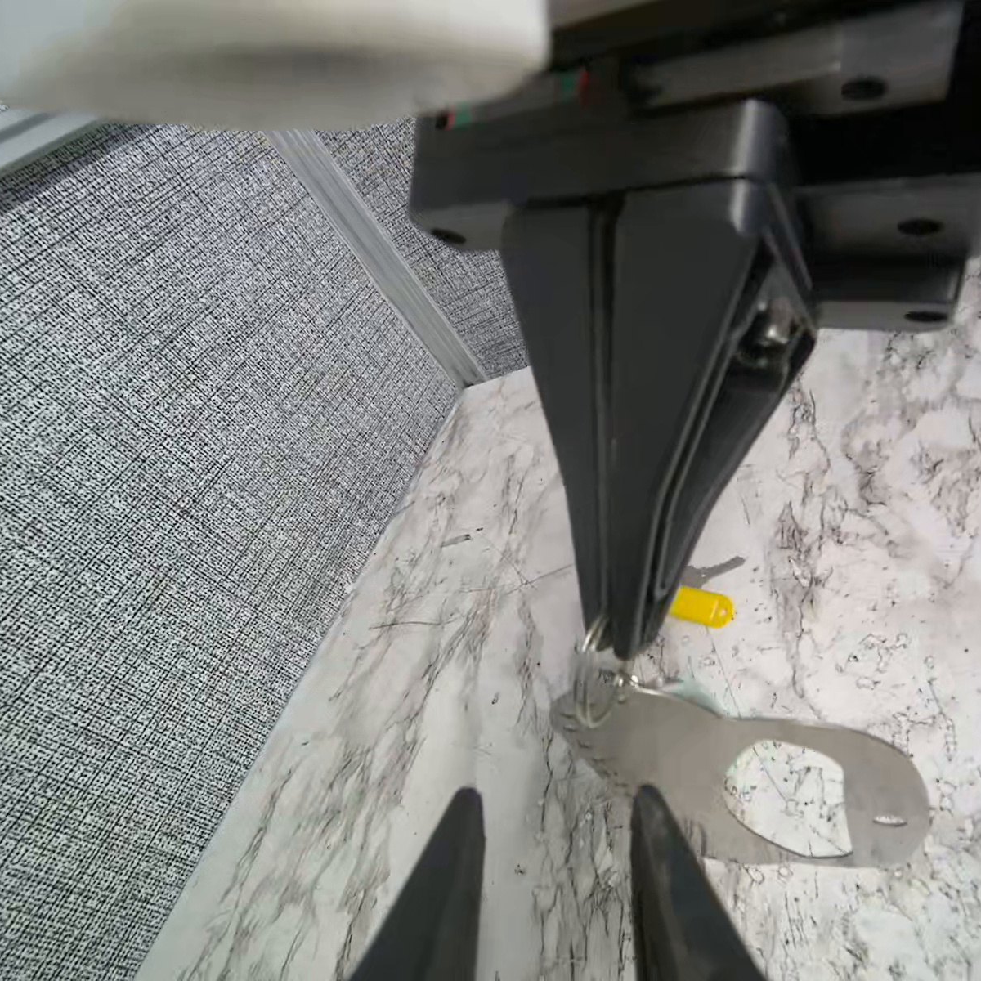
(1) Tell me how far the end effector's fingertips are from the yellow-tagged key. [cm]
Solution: 29.7cm.
